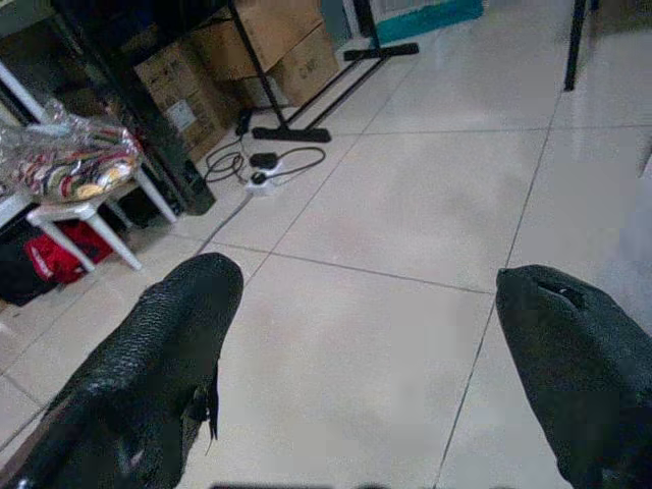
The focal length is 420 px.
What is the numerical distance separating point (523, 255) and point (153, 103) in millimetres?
1029

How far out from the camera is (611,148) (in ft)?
3.091

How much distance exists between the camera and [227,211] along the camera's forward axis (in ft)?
4.207

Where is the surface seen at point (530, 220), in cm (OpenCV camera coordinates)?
(42.6, -5.1, 88.0)

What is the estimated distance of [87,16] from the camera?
0.981 metres

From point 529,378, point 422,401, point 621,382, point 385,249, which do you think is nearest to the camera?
point 621,382

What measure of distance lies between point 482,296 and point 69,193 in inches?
39.66

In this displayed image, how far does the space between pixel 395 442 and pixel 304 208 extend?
67.7 cm

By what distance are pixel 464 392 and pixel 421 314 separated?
17.3cm

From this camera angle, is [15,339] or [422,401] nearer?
[422,401]

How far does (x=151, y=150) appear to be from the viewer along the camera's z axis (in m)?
1.190

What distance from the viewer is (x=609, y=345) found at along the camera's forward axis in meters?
0.066

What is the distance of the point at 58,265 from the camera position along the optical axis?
1221 millimetres

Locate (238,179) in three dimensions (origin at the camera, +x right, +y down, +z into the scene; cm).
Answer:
(-30.5, -21.7, 139.9)

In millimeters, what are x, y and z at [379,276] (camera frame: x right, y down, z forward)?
(108, 70, 906)

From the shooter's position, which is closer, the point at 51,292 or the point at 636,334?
the point at 636,334

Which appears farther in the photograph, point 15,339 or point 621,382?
point 15,339

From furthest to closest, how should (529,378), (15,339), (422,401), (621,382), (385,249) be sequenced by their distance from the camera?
(15,339) > (385,249) > (422,401) > (529,378) > (621,382)

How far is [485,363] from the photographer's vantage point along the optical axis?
0.704 m

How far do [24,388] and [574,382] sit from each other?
127.8 cm

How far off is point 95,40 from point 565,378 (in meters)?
1.230

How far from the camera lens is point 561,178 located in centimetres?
92.9

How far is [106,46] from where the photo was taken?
3.372 feet
